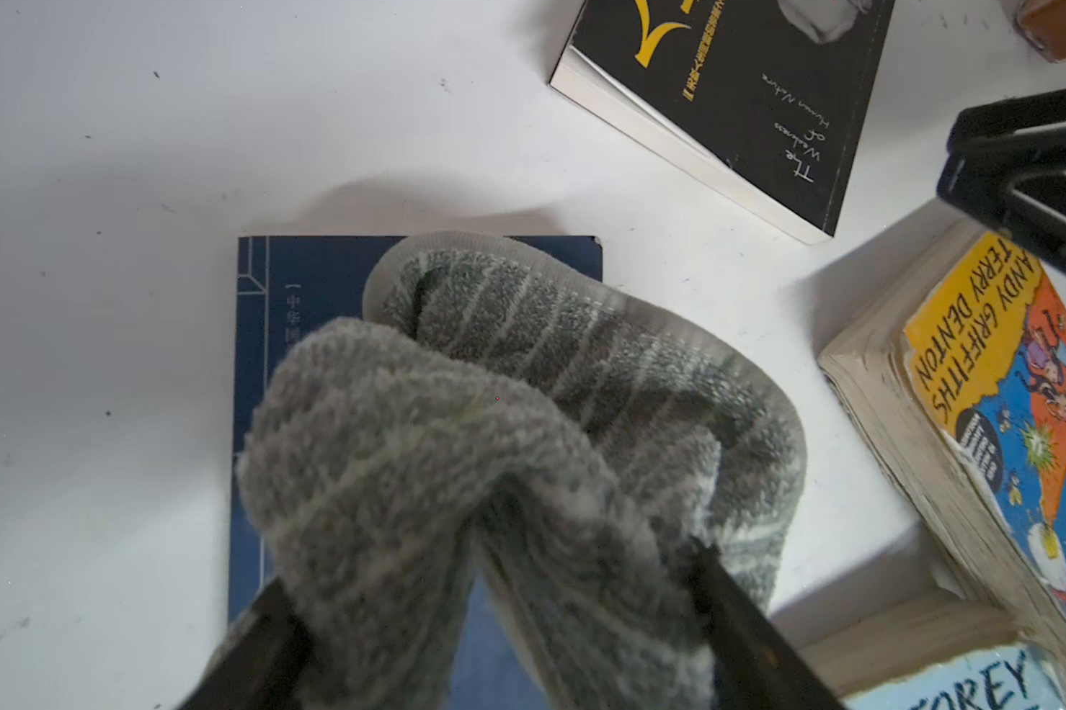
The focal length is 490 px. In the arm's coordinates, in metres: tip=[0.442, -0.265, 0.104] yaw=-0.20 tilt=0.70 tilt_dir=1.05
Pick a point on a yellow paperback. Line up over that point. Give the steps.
Yellow paperback: pixel (1049, 432)
Spot straight below the gripper: (442, 478)
Offset right in the picture: about 0.273 m
Offset up in the picture: about 0.011 m
Picture right, in the arm's axes = (cos(yaw), sin(yaw)) = (cos(-0.20), sin(-0.20)) = (0.980, -0.199)
Picture up, in the arm's axes = (-sin(yaw), cos(yaw)) = (0.199, 0.980)
Move = offset right * picture right + offset up * picture up = 0.273 * (0.980, -0.199) + 0.011 * (0.199, 0.980) = (0.270, -0.044) m
Target = tip + move = (0.442, -0.265) + (0.270, -0.044) = (0.712, -0.309) m
Distance to move = sqrt(0.270^2 + (-0.044)^2) = 0.274 m
Lined up before the move (within 0.02 m)? 0.274 >= 0.02, so no
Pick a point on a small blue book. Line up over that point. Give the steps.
Small blue book: pixel (308, 281)
Spot straight below the gripper: (442, 478)
Offset right in the picture: about -0.050 m
Offset up in the picture: about 0.065 m
Picture right, in the arm's axes = (cos(yaw), sin(yaw)) = (cos(-0.20), sin(-0.20)) = (0.980, -0.199)
Picture up, in the arm's axes = (-sin(yaw), cos(yaw)) = (0.199, 0.980)
Move = offset right * picture right + offset up * picture up = -0.050 * (0.980, -0.199) + 0.065 * (0.199, 0.980) = (-0.036, 0.074) m
Target = tip + move = (0.442, -0.265) + (-0.036, 0.074) = (0.406, -0.191) m
Distance to move = sqrt((-0.036)^2 + 0.074^2) = 0.082 m
Lined up before the move (within 0.02 m)? 0.082 >= 0.02, so no
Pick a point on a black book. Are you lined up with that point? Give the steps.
Black book: pixel (757, 34)
Spot straight below the gripper: (442, 478)
Offset right in the picture: about 0.138 m
Offset up in the picture: about 0.180 m
Picture right, in the arm's axes = (cos(yaw), sin(yaw)) = (cos(-0.20), sin(-0.20)) = (0.980, -0.199)
Picture up, in the arm's axes = (-sin(yaw), cos(yaw)) = (0.199, 0.980)
Move = offset right * picture right + offset up * picture up = 0.138 * (0.980, -0.199) + 0.180 * (0.199, 0.980) = (0.171, 0.149) m
Target = tip + move = (0.442, -0.265) + (0.171, 0.149) = (0.613, -0.116) m
Distance to move = sqrt(0.171^2 + 0.149^2) = 0.227 m
Lined up (within 0.02 m)? 0.227 >= 0.02, so no
